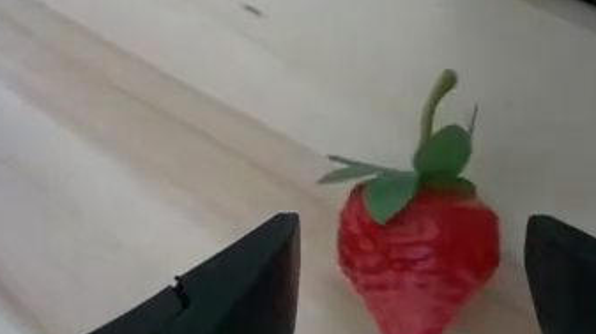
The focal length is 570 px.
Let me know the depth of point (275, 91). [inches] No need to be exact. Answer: About 6 in.
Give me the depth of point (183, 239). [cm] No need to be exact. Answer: About 14 cm.
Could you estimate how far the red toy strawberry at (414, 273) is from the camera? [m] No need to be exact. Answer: About 0.10 m.
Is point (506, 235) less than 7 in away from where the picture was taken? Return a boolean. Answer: True
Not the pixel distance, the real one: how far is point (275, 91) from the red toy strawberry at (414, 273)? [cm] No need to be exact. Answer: About 7 cm.
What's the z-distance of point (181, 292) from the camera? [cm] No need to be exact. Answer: About 8 cm.
